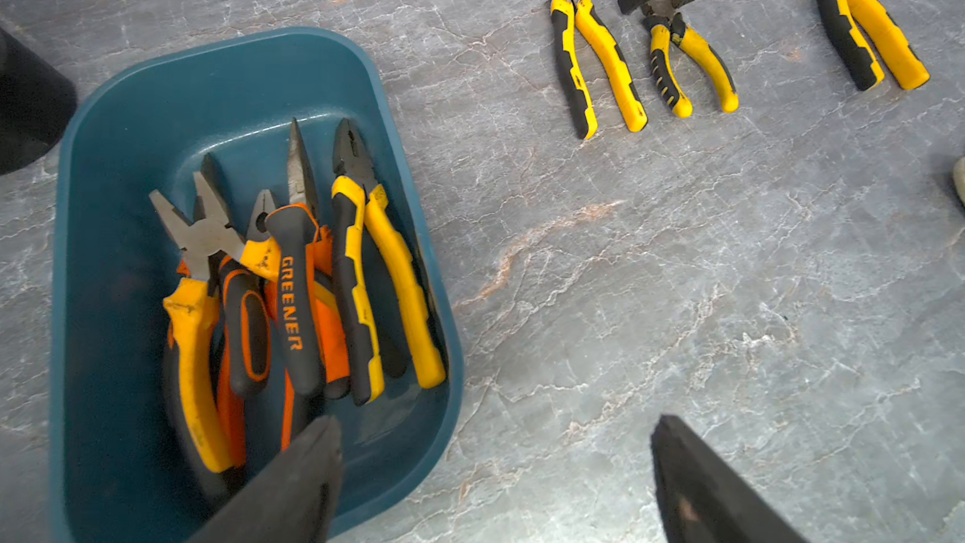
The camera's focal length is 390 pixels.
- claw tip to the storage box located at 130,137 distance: 267 mm
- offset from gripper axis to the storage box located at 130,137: left: 211 mm, up: 26 mm
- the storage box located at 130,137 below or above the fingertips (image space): above
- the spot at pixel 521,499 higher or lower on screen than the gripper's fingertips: lower
